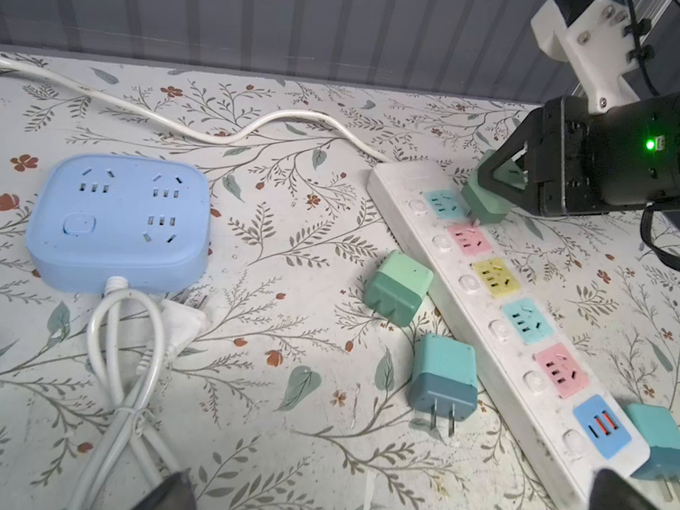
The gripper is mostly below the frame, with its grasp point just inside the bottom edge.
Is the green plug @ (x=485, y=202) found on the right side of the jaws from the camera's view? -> Yep
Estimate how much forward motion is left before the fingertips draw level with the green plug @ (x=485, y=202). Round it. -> Approximately 27 centimeters.
